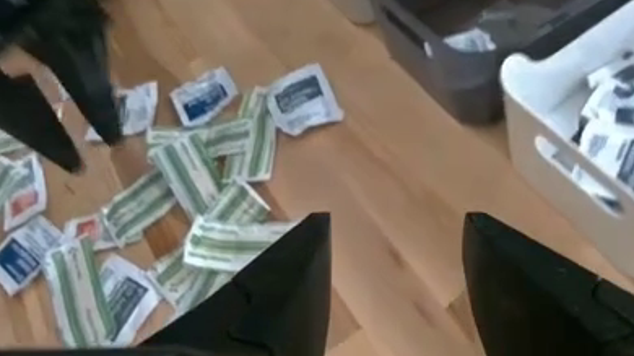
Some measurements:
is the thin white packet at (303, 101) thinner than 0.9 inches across No
